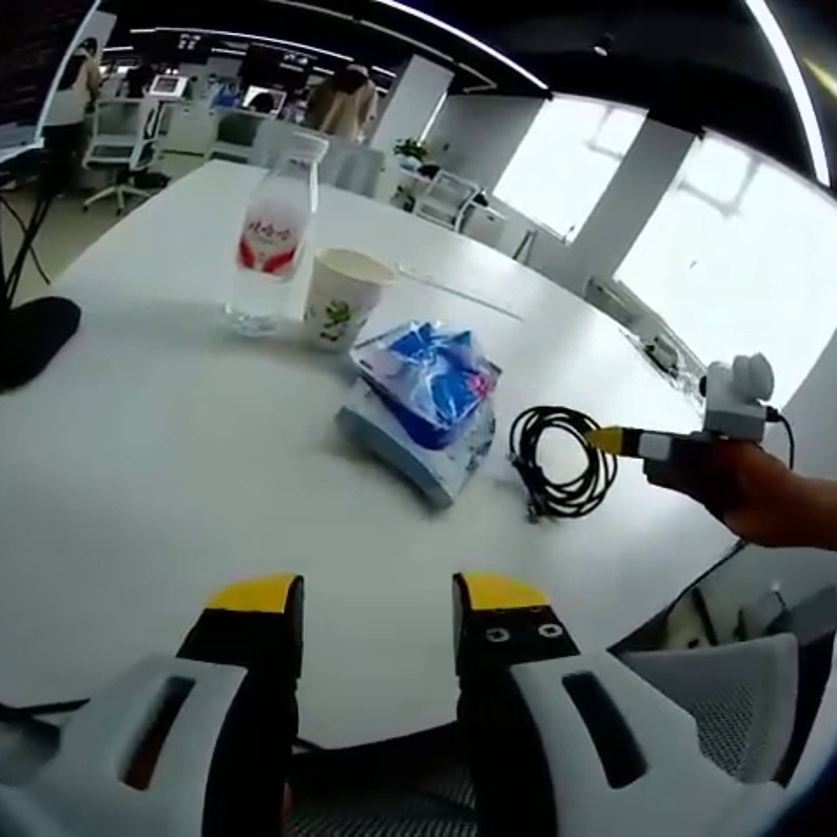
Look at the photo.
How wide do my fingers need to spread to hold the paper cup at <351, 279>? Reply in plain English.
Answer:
Best guess: 5.5 cm.
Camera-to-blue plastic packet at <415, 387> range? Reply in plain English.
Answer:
Close to 28.1 cm.
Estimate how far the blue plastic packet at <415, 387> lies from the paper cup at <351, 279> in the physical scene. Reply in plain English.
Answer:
About 9.9 cm.
